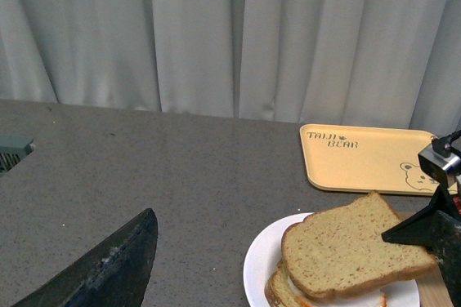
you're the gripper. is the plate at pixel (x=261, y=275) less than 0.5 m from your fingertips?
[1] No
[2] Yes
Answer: 2
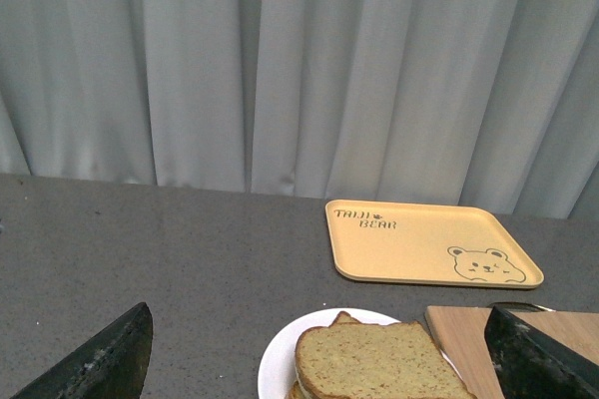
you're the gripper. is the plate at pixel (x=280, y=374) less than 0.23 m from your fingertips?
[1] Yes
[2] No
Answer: 2
